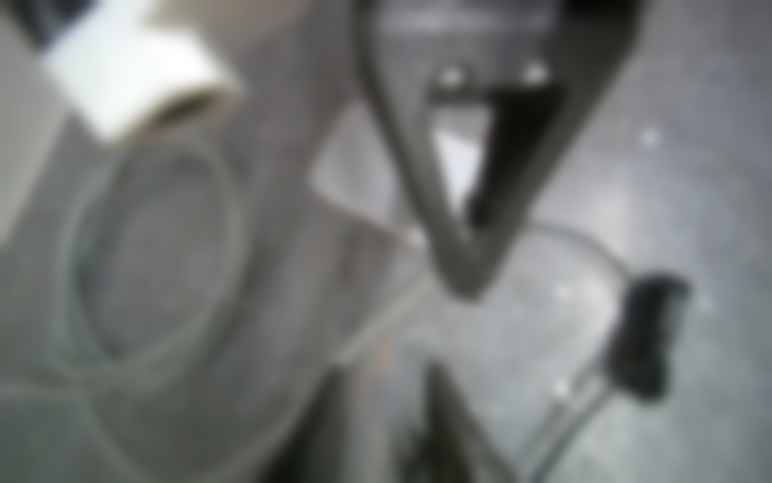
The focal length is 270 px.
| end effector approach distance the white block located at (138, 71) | 1 centimetre |
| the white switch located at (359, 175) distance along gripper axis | 12 centimetres |
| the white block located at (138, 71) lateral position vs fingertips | 6 centimetres to the left |
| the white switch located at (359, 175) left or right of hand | Left |
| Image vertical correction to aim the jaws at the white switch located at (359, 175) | Up |
